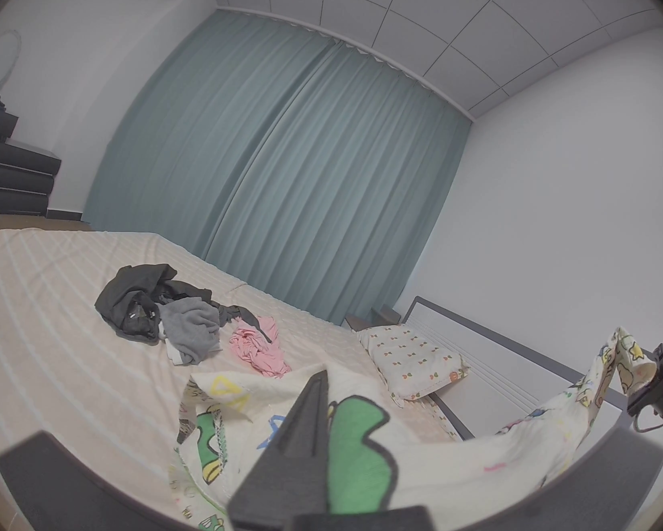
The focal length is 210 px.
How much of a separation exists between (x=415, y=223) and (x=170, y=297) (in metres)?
1.849

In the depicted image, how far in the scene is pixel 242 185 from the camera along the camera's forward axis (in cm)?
155.5

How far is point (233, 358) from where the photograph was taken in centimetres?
57.0

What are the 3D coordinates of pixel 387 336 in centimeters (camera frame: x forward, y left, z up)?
(124.2, -35.0, -44.2)

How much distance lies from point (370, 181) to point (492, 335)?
144.5 centimetres

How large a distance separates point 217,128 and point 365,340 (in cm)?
205.1

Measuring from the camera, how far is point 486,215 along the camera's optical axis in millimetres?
1204

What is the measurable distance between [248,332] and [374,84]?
2.304m

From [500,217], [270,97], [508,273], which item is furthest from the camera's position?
[270,97]

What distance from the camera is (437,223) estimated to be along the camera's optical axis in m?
1.773

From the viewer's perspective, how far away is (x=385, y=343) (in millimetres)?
1151

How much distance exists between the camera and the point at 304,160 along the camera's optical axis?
1607 mm

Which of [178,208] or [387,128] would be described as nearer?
[178,208]

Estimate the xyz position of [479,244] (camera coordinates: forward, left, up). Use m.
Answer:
(1.182, -0.963, 0.140)

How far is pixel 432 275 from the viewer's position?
60.00 inches

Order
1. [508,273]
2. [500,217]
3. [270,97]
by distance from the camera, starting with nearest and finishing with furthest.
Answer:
[508,273]
[500,217]
[270,97]

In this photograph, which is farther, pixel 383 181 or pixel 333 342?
pixel 383 181

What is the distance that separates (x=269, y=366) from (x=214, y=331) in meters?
0.202

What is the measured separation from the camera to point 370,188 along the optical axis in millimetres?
1710

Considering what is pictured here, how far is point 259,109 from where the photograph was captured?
58.79 inches

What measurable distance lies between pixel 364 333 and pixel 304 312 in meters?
0.421

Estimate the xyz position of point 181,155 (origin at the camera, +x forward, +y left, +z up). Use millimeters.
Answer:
(1444, 1311, 962)
